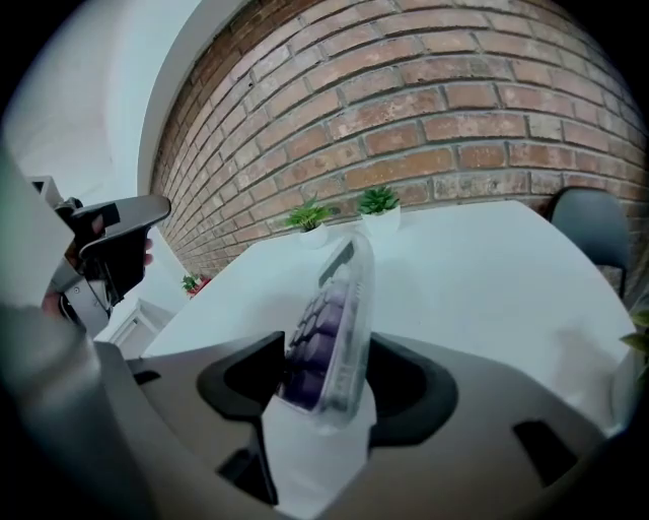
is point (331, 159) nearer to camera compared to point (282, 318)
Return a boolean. false
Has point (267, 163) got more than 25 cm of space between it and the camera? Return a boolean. true
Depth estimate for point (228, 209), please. 52.6 cm
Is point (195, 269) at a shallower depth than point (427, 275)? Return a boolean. false
